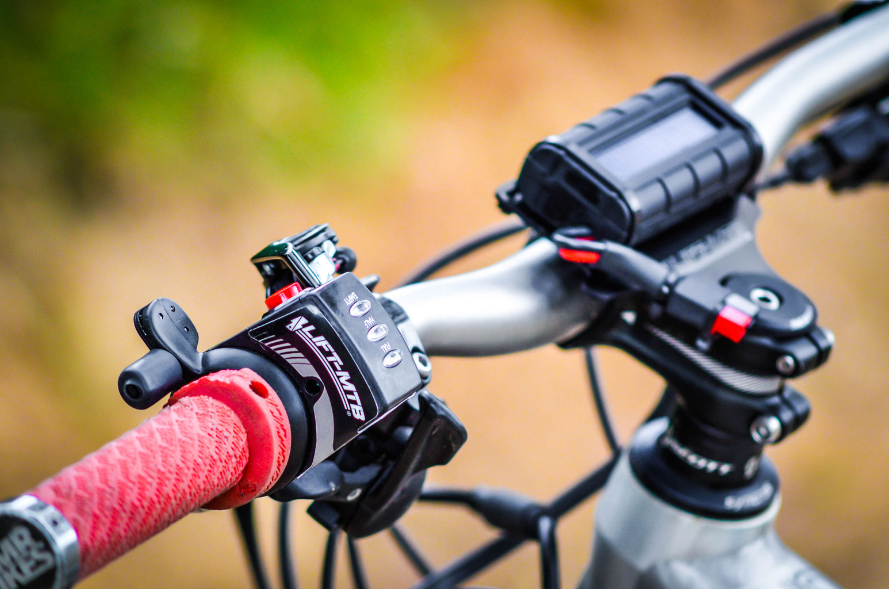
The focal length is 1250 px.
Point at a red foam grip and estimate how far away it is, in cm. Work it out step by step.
Position in the image: (162, 470)
Endpoints: (73, 525), (276, 395)
Size in pixels = sqrt((276 - 73)^2 + (525 - 395)^2) = 241 px
Physical size: about 6.8 cm
Distance = focal length * physical size / size in pixels = 1250 * 6.8 / 241 = 35.3 cm
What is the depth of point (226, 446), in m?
0.37
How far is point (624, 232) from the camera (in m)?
0.49
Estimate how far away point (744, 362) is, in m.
0.48
